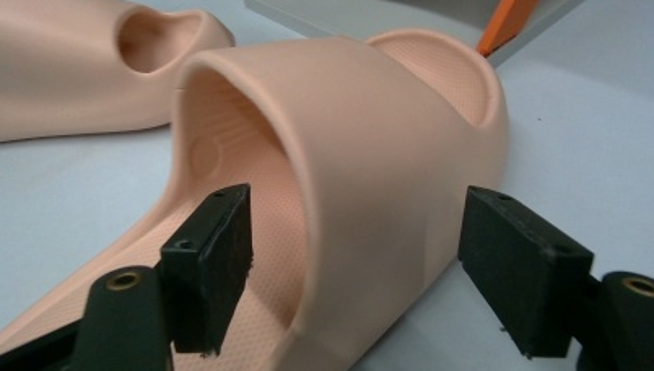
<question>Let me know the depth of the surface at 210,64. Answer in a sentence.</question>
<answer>The depth of the surface at 210,64 is 4.1 inches.</answer>
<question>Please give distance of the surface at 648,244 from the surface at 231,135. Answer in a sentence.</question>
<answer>Measured point to point, the surface at 648,244 and the surface at 231,135 are 6.6 inches apart.</answer>
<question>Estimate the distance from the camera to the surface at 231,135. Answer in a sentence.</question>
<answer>From the lens, the surface at 231,135 is about 5.8 inches away.</answer>
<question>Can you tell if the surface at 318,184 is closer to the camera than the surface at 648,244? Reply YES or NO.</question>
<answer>YES</answer>
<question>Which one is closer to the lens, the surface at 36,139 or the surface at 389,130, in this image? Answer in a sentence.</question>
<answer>Looking at the surface at 36,139 and the surface at 389,130, what sits nearer the lens is the surface at 389,130.</answer>
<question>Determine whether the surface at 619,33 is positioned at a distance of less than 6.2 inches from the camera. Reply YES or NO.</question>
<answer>NO</answer>
